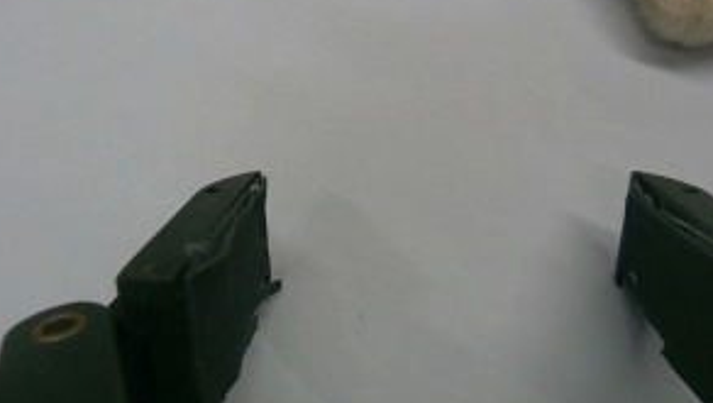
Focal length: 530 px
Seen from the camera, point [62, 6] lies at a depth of 0.15 m.
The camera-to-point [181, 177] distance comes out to 0.12 m.
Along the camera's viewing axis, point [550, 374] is 0.10 m out.
